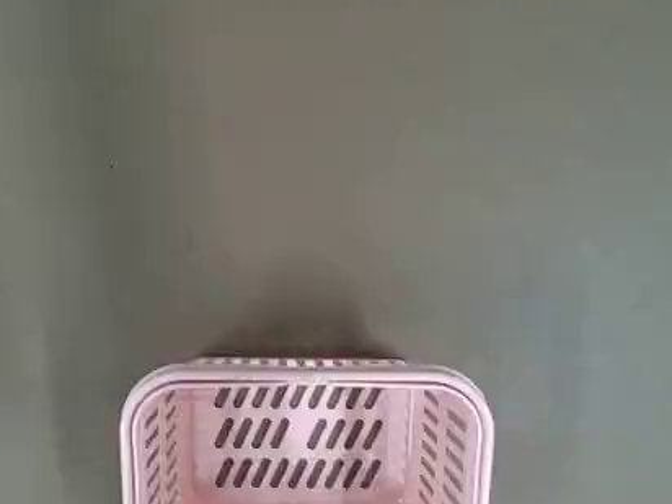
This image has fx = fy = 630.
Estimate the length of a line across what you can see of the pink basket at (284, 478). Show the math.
True span ≈ 27.6 cm
Edges: (123, 486), (488, 492)
Span in pixels = √((488 - 123)² + (492 - 486)²) = 365 px
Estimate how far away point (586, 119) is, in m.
0.563
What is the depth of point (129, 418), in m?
0.471
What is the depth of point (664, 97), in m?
0.557
